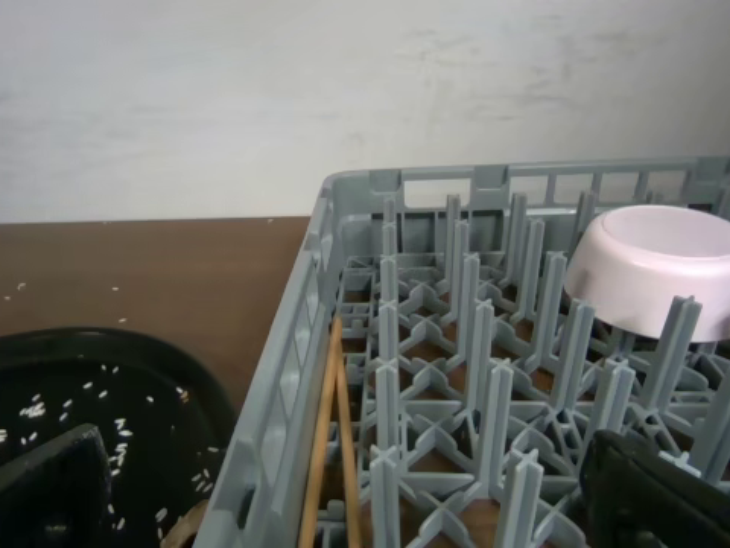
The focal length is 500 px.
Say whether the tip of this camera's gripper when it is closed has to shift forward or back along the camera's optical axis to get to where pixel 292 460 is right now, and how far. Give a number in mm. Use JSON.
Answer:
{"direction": "forward", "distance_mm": 144}

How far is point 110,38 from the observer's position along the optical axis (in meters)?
0.55

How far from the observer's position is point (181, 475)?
293 mm

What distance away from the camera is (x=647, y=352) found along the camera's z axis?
346mm

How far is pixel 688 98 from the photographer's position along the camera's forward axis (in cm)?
54.4

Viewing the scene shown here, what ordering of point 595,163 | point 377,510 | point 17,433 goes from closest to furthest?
1. point 377,510
2. point 17,433
3. point 595,163

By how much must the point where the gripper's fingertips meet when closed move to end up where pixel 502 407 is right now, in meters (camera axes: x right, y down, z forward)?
(0.071, 0.030, 0.147)

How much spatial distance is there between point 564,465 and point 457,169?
27.6cm

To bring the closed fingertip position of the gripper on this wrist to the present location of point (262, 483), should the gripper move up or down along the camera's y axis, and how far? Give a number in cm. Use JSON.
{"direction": "down", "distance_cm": 5.1}

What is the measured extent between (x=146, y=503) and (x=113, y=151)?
489mm

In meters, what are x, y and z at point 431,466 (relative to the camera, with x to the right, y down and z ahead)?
(0.037, 0.109, 0.283)

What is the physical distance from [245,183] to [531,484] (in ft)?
1.73

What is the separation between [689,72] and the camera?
53.2 cm

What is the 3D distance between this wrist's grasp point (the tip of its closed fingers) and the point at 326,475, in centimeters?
20.2

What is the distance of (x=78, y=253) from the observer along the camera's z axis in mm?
581

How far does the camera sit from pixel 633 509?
8.1 centimetres

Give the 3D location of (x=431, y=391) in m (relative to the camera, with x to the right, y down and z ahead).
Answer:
(0.044, 0.079, 0.334)

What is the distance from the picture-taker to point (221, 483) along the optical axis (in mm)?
173

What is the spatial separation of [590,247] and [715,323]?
0.08m

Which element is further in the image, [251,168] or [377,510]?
[251,168]

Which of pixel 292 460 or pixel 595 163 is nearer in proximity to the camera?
pixel 292 460

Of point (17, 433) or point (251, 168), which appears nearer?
point (17, 433)

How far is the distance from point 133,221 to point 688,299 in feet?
2.07

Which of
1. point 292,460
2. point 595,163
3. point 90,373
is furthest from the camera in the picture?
point 595,163

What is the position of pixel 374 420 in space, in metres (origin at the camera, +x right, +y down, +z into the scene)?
(0.006, 0.092, 0.309)

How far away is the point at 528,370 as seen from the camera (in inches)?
13.81

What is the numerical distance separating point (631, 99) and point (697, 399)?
14.34 inches
